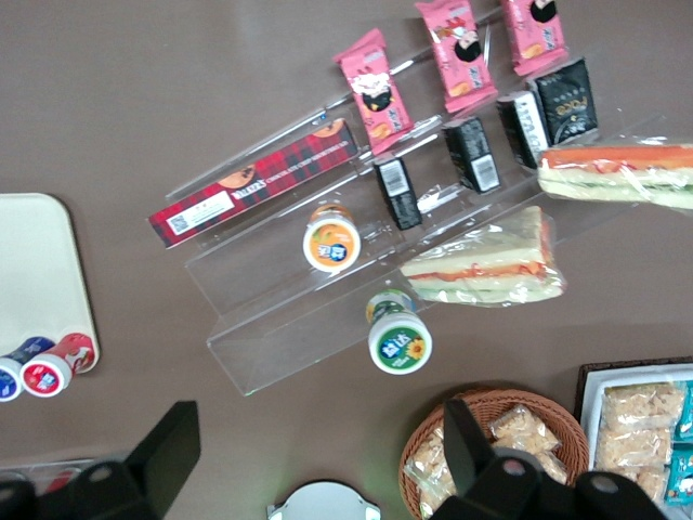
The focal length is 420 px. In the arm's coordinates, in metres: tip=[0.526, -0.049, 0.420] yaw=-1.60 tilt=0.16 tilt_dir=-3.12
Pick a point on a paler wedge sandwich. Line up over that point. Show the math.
Paler wedge sandwich: at (487, 265)
Where the gripper would land: (339, 240)
Error right in the picture ≈ 0.127 m
Error up in the picture ≈ -0.013 m
Picture right, in the arm's axes = (cos(yaw), sin(yaw)) = (cos(-1.60), sin(-1.60)) = (-0.029, -1.000)
Picture up, in the arm's axes = (-sin(yaw), cos(yaw)) = (1.000, -0.029)
Move = error right × picture right + error up × picture up = 0.127 × (-0.029, -1.000) + (-0.013) × (1.000, -0.029) = (-0.017, -0.127) m
Target = tip + move = (0.526, -0.049) + (-0.017, -0.127) = (0.509, -0.176) m
Distance to move = √((-0.017)² + (-0.127)²) = 0.128 m
Already lined up (within 0.02 m)? 0.128 ≥ 0.02, so no
